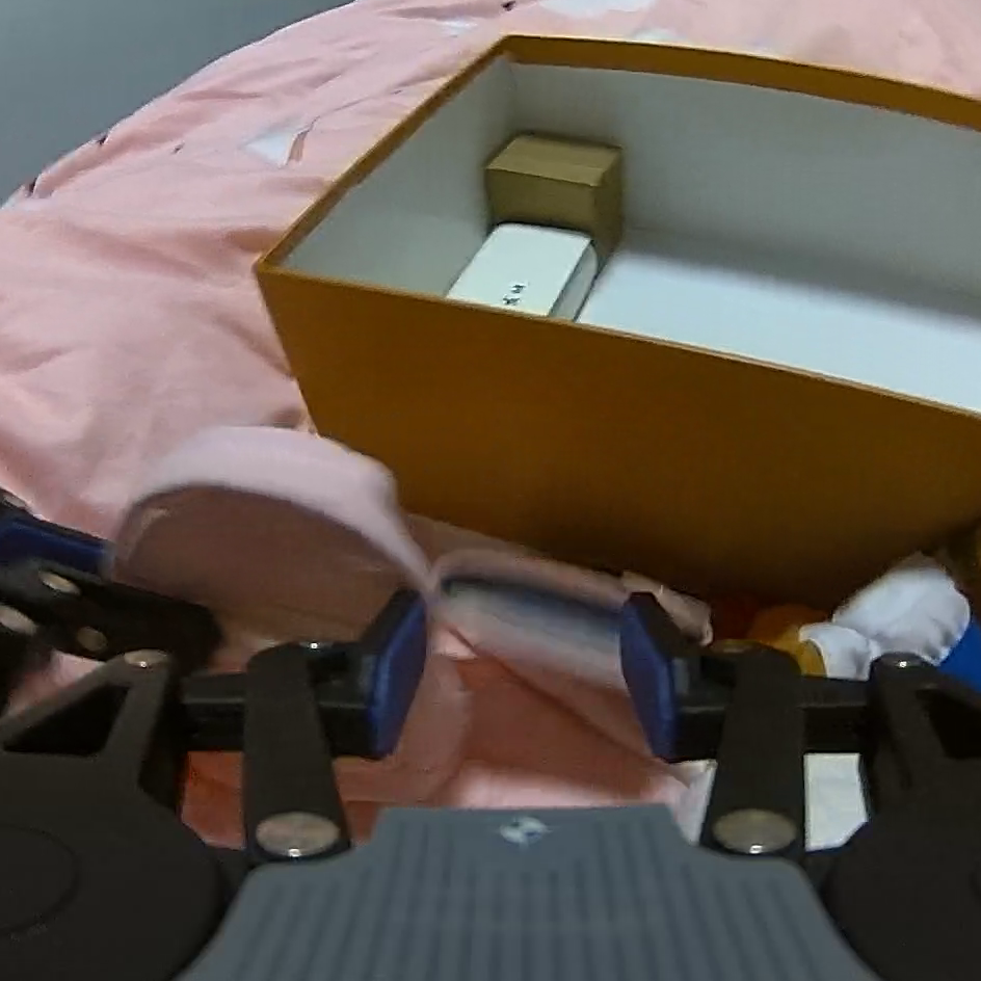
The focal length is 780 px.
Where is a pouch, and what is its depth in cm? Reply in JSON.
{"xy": [270, 545], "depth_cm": 15.8}
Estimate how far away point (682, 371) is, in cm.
20.1
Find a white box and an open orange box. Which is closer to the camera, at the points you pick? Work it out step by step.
White box: pixel (526, 271), depth ~ 36.5 cm
Open orange box: pixel (697, 452), depth ~ 22.1 cm
Comparison: 22.1 < 36.5
Closer: open orange box
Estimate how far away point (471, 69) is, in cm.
34.3
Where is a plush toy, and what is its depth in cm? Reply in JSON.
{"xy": [895, 617], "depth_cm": 18.7}
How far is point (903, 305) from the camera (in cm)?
36.6
